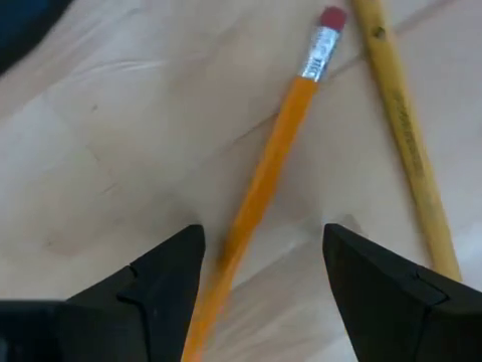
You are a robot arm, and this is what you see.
Down or up in the picture: which way must the yellow pencil seen at (403, 132) go to end up at the orange pencil seen at (262, 191)? Return JSON. -> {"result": "down"}
Should the yellow pencil seen at (403, 132) be moved right or left so that it lands in the horizontal middle of the photo? Return JSON. -> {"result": "left"}
I'm trying to figure out the layout here. Is the orange pencil seen at (262, 191) on the left or the right of the yellow pencil seen at (403, 132) in the photo? Return JSON. -> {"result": "left"}
